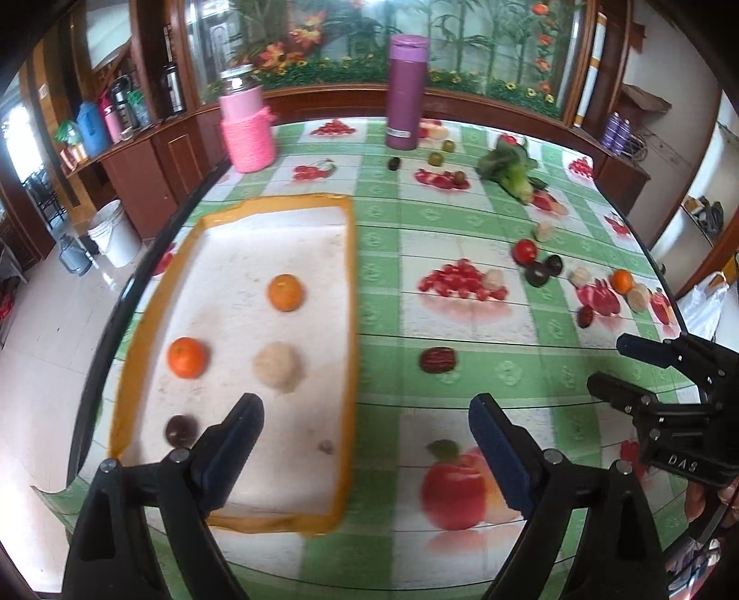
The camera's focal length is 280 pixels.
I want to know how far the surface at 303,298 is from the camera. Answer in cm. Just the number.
25.4
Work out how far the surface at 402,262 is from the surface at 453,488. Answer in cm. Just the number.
21.1
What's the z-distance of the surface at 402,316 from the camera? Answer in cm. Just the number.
24.7
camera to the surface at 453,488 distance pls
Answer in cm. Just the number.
16.8
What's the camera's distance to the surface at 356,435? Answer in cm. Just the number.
19.0
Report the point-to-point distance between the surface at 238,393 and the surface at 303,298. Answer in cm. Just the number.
10.2
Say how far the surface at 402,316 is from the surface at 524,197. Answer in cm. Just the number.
29.2
